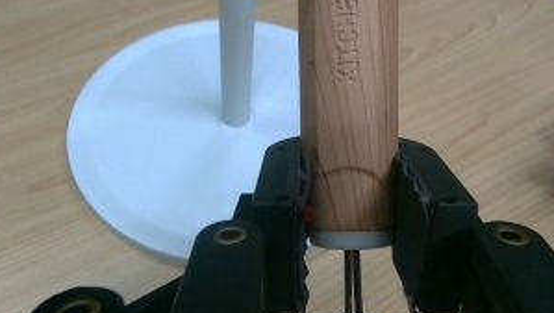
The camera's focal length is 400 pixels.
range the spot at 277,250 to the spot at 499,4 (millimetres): 441
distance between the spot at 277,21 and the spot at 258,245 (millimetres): 319
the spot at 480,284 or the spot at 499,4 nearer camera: spot at 480,284
